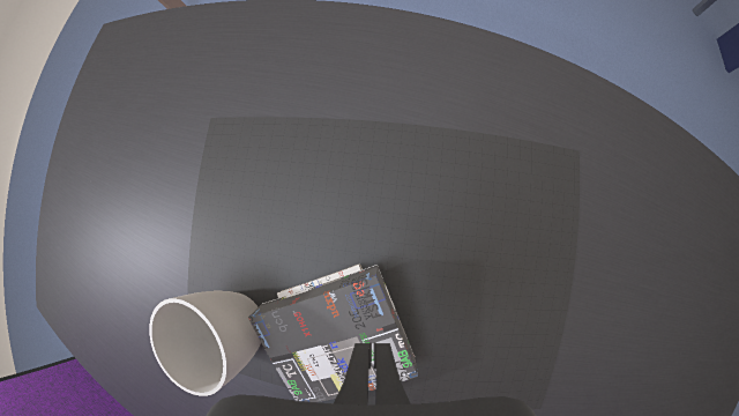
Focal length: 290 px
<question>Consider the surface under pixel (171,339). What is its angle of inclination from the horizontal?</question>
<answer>88 deg.</answer>
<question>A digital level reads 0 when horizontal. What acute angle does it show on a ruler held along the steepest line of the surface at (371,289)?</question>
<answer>9 deg.</answer>
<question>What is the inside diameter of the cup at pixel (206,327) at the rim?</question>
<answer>8cm.</answer>
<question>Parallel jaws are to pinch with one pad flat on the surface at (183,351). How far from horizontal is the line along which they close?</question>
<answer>3 deg.</answer>
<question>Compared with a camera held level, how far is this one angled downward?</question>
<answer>82 deg.</answer>
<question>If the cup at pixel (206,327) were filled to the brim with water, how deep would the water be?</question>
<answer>9cm.</answer>
